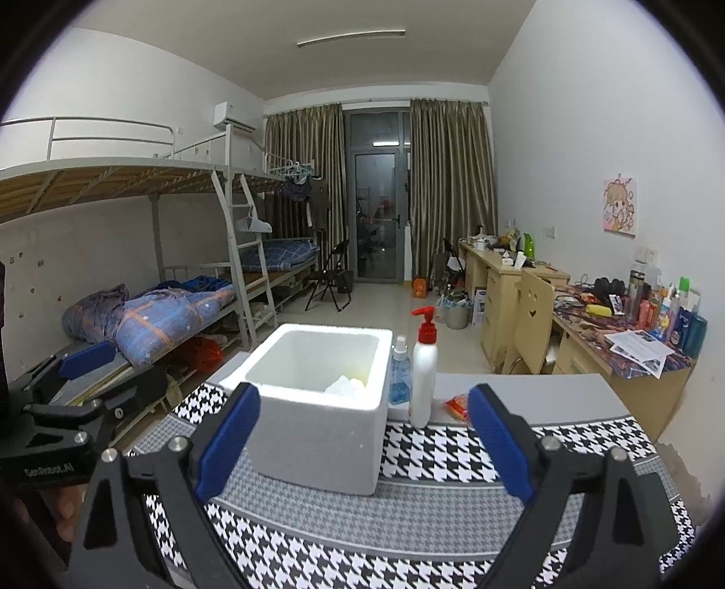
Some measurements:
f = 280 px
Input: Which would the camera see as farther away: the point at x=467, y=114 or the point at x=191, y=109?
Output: Seen from the camera, of the point at x=467, y=114 and the point at x=191, y=109 the further one is the point at x=467, y=114.
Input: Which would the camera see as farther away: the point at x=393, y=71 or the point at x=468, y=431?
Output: Seen from the camera, of the point at x=393, y=71 and the point at x=468, y=431 the further one is the point at x=393, y=71.
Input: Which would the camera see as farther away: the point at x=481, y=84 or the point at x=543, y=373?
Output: Seen from the camera, of the point at x=481, y=84 and the point at x=543, y=373 the further one is the point at x=481, y=84.
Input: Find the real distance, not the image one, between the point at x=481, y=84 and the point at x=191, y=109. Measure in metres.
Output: The point at x=481, y=84 and the point at x=191, y=109 are 3.79 m apart.
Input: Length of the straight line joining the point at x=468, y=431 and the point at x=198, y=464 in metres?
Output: Between the point at x=468, y=431 and the point at x=198, y=464, the distance is 0.43 m.
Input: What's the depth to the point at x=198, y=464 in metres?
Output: Looking through the camera, the point at x=198, y=464 is about 0.06 m away.
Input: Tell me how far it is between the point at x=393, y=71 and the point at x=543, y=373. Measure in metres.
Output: A straight line from the point at x=393, y=71 to the point at x=543, y=373 would be 3.83 m long.
